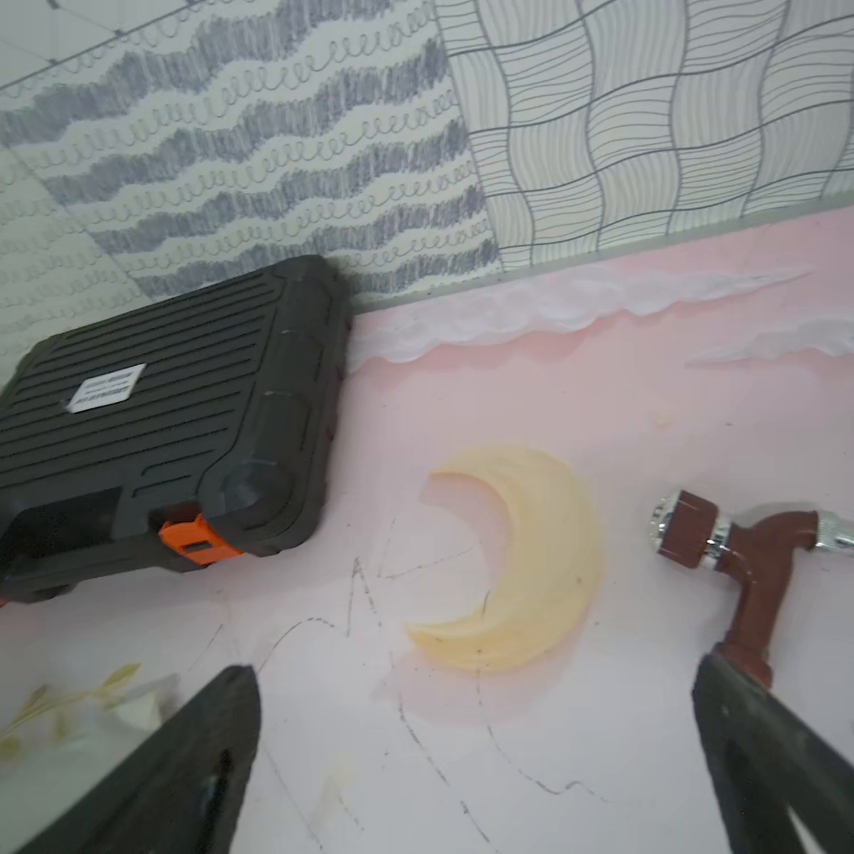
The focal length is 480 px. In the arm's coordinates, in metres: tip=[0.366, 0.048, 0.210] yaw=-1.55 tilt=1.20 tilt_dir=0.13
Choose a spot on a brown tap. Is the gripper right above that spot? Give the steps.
Brown tap: at (699, 538)
Where the gripper would land: (577, 800)
Gap right in the image ≈ 0.083 m
Gap up in the image ≈ 0.102 m
Image right, in the arm's axes = (cos(yaw), sin(yaw)) = (cos(-1.55), sin(-1.55)) = (0.021, -1.000)
Image up, in the arm's axes = (-sin(yaw), cos(yaw)) = (1.000, 0.021)
Move = gap right × image right + gap up × image up = 0.083 × (0.021, -1.000) + 0.102 × (1.000, 0.021) = (0.104, -0.081) m
Target = tip + move = (0.366, 0.048) + (0.104, -0.081) = (0.470, -0.033) m
Length of the move = √(0.104² + (-0.081)²) = 0.132 m
Lined up (within 0.02 m)? 0.132 ≥ 0.02, so no
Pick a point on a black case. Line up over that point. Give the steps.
Black case: at (54, 499)
Where the gripper would land: (577, 800)
Gap right in the image ≈ -0.377 m
Gap up in the image ≈ 0.176 m
Image right, in the arm's axes = (cos(yaw), sin(yaw)) = (cos(-1.55), sin(-1.55)) = (0.021, -1.000)
Image up, in the arm's axes = (-sin(yaw), cos(yaw)) = (1.000, 0.021)
Move = gap right × image right + gap up × image up = -0.377 × (0.021, -1.000) + 0.176 × (1.000, 0.021) = (0.168, 0.381) m
Target = tip + move = (0.366, 0.048) + (0.168, 0.381) = (0.534, 0.429) m
Length of the move = √(0.168² + 0.381²) = 0.416 m
Lined up to begin with (within 0.02 m)? 0.416 ≥ 0.02, so no
